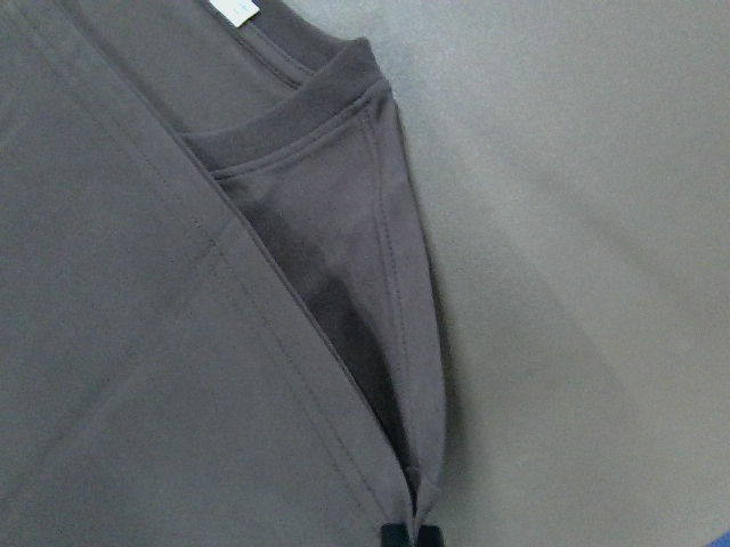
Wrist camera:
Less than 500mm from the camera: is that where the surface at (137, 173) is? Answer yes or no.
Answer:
Yes.
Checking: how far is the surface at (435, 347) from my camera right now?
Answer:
182mm.
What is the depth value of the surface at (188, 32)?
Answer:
220mm.
